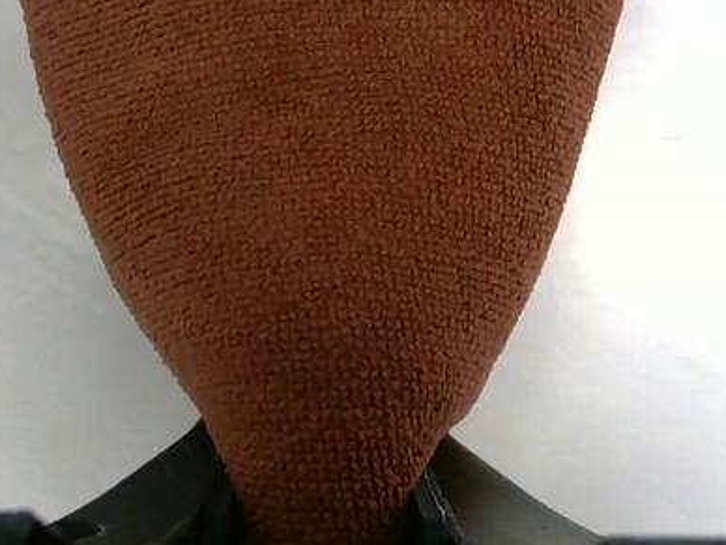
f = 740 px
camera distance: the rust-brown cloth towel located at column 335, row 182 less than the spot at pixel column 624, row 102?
Yes.
